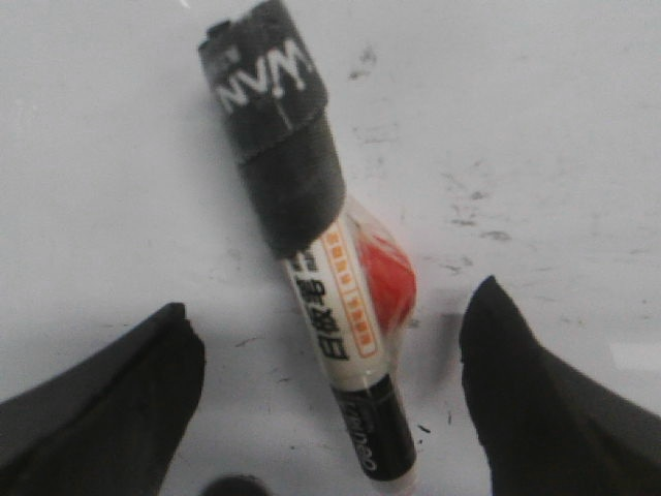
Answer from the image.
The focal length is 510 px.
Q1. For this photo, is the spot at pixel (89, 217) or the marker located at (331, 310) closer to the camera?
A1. marker located at (331, 310)

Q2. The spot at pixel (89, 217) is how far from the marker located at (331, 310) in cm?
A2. 7.4

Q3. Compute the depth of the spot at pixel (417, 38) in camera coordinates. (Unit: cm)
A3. 10.8

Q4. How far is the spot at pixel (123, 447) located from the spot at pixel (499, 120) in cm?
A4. 9.6

